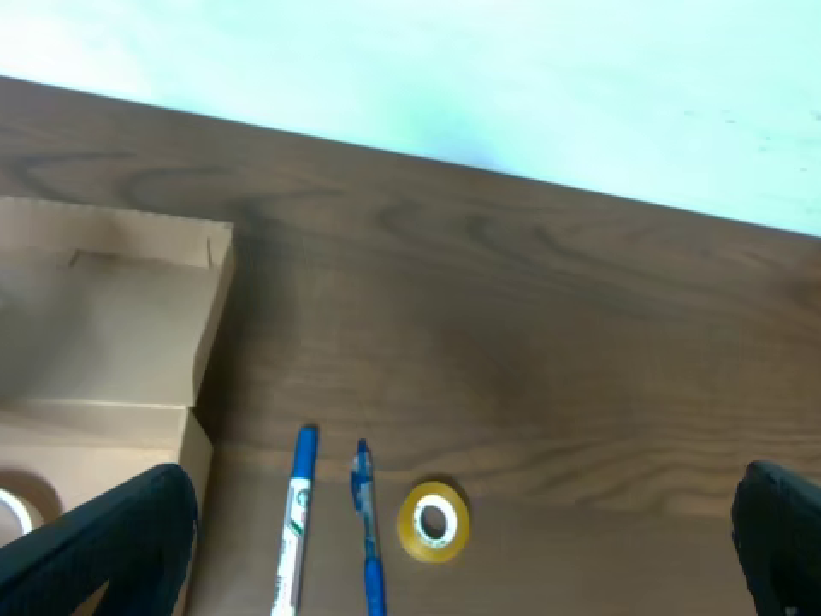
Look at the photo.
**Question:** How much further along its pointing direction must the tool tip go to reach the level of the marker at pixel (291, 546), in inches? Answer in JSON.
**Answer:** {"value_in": 8.5}

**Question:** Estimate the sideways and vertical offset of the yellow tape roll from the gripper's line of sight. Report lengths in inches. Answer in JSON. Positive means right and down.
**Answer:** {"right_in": -0.8, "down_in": 10.5}

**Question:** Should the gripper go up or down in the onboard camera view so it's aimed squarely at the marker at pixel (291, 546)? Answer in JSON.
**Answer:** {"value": "down"}

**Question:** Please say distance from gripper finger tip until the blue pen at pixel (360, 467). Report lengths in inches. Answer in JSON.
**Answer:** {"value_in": 14.5}

